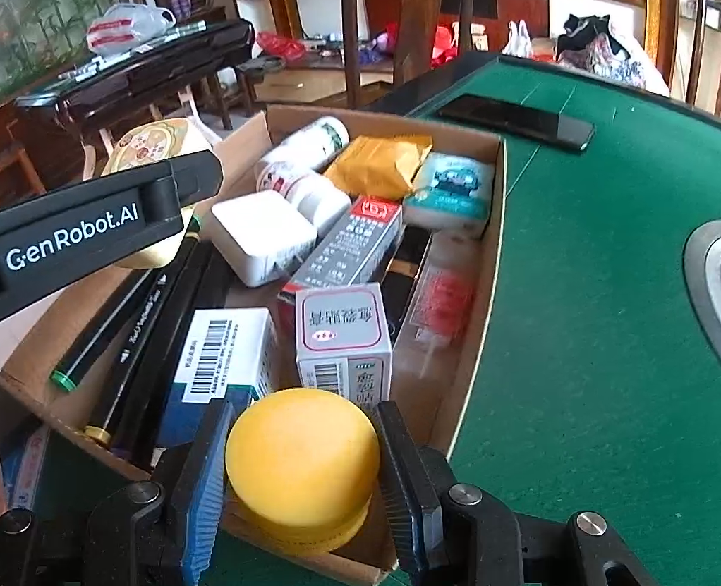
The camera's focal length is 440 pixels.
Q: What is the Euclidean distance between the dark phone at (515,121) and the white adapter at (262,236), in mm? Roughly is fine.
A: 305
Q: What is the distance between the camera and the grey-and-red medicine box at (343,342), in mm? Roughly is fine.
A: 153
Q: Say the depth of the round yellow jar at (303,469). I need it in mm. Roughly is fine.
A: 96
